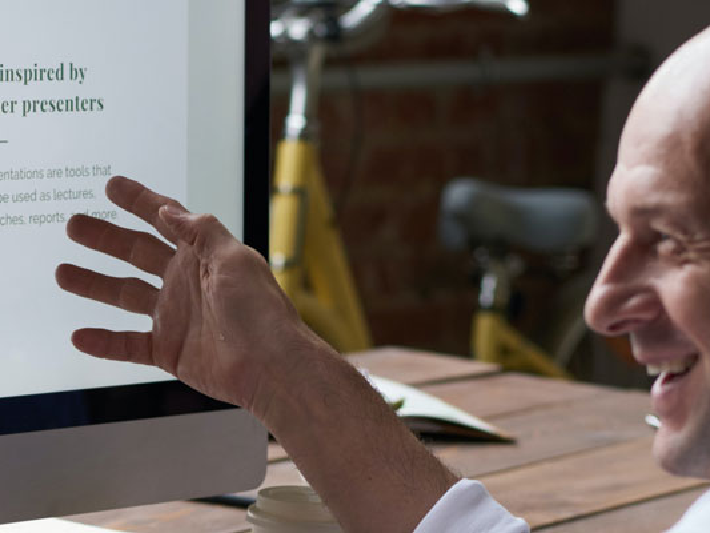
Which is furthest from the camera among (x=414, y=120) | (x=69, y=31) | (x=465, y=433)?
(x=414, y=120)

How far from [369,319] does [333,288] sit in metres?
0.76

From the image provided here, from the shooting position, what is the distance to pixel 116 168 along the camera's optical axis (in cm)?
98

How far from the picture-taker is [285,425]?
99cm

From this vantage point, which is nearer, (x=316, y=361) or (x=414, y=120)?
(x=316, y=361)

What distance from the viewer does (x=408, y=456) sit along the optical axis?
3.20 feet

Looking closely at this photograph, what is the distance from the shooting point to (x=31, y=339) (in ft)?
3.16

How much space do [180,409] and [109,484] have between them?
0.20ft

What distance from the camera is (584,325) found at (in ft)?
11.6

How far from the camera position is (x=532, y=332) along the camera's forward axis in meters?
3.86

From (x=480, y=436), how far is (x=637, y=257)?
0.61 m

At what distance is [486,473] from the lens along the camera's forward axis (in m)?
1.32

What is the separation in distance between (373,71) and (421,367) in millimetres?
1837

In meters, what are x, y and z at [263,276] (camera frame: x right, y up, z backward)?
(-0.05, -0.01, -1.00)

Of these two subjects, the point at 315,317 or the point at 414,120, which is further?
the point at 414,120

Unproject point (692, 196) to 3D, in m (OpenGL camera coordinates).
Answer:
(0.14, 0.03, -0.79)

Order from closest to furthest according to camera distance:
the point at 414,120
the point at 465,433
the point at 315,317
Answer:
the point at 465,433 < the point at 315,317 < the point at 414,120

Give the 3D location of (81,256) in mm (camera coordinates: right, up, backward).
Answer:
(-150, 5, -978)

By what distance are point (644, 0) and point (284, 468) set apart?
9.42 ft

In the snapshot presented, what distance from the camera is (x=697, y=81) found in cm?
79

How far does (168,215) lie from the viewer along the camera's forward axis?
984 mm

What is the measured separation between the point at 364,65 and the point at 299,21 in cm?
72

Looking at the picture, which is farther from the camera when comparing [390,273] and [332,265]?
[390,273]
